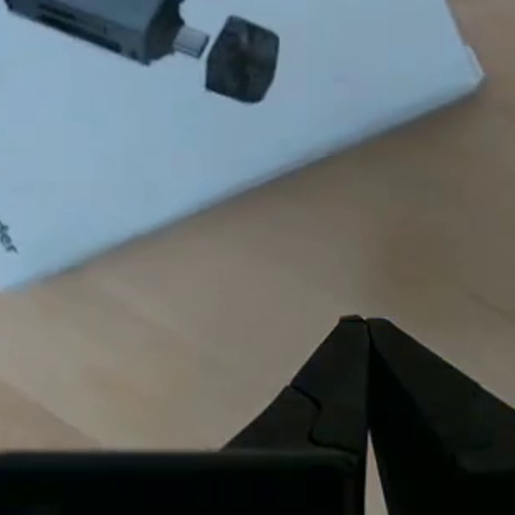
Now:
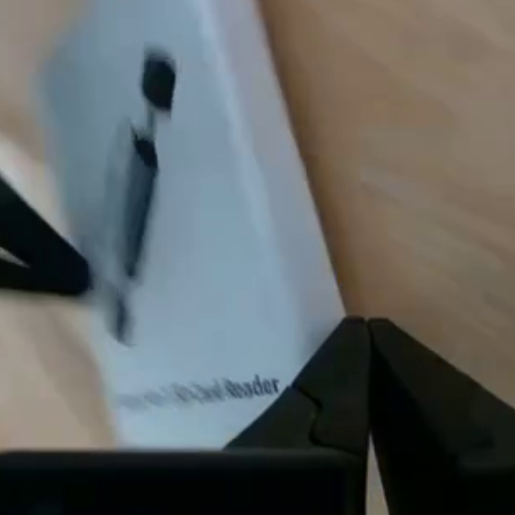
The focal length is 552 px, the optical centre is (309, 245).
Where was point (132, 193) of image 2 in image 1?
moved
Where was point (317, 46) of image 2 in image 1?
out of view
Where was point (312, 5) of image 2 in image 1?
out of view
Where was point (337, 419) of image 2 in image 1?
on the gripper
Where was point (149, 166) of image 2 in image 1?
moved
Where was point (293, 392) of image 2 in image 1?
on the gripper
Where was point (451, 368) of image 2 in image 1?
on the gripper
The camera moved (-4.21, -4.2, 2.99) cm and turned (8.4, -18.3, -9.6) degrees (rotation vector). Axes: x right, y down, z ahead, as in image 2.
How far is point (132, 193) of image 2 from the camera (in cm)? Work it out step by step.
Match in image 1: it moved, so can't triangulate
Depth by eye ≈ 14.1 cm
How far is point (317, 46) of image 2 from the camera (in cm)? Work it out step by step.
Match in image 1: out of view, so can't triangulate
Depth by eye ≈ 12.8 cm
